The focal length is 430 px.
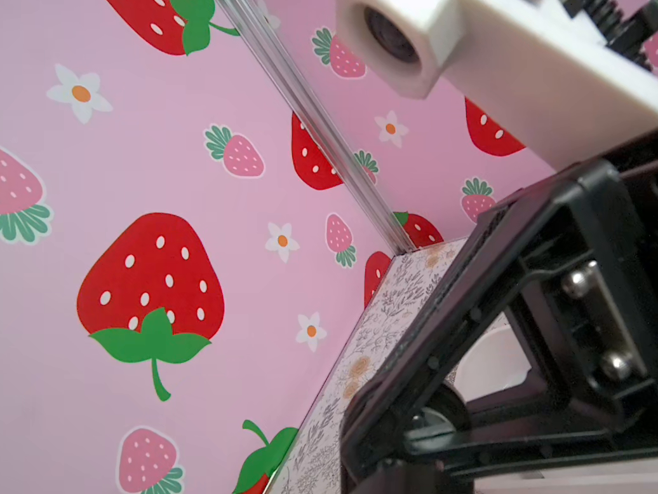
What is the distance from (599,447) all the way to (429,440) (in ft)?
0.141

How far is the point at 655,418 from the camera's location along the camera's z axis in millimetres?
87

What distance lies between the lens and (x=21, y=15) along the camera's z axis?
1.934 ft

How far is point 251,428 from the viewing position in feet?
2.091

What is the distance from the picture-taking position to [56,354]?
20.88 inches

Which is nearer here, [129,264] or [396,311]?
[129,264]

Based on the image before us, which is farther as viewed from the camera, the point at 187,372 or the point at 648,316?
the point at 187,372

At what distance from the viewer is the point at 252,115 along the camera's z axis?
757 mm

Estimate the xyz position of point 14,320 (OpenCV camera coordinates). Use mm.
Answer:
(-321, 75, 517)

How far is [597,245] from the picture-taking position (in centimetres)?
8.6

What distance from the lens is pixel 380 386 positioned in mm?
108

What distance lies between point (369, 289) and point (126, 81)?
0.482 m

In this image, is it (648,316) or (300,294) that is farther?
(300,294)

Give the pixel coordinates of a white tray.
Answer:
[611,491]

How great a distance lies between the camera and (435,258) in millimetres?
744

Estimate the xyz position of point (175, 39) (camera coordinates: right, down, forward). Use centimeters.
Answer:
(-21.1, -27.7, 70.2)

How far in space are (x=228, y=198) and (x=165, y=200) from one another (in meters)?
0.091

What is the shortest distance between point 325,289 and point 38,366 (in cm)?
39.7
